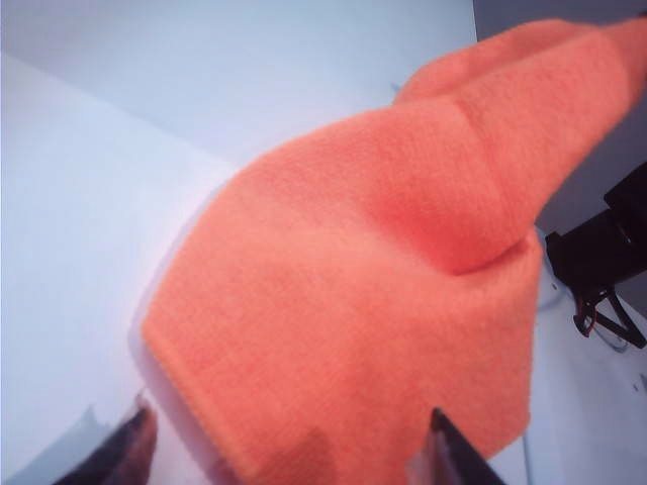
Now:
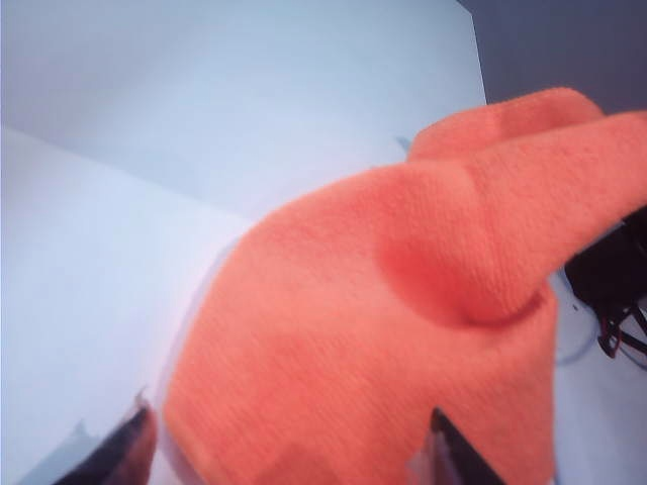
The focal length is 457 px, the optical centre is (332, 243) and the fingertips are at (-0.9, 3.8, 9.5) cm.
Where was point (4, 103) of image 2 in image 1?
out of view
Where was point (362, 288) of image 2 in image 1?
[353, 233]
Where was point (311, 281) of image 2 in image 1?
[302, 224]
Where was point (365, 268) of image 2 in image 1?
[356, 213]
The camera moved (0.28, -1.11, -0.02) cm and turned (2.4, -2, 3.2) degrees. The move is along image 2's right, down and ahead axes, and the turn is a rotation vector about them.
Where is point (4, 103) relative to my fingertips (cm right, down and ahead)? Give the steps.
Match in image 1: out of view, so can't triangulate
Depth by eye ≈ 17.1 cm
Right of the camera = (x − centre x) × depth ÷ focal length = (4 − 332) × 17.1 ÷ 457 = -12.3 cm
Down from the camera = (y − centre y) × depth ÷ focal length = (103 − 243) × 17.1 ÷ 457 = -5.2 cm
Offset = (right, down, depth) − fingertips = (-12.3, -5.2, 17.1) − (-0.9, 3.8, 9.5) = (-11.4, -9.0, 7.6) cm
Between the fingers? no
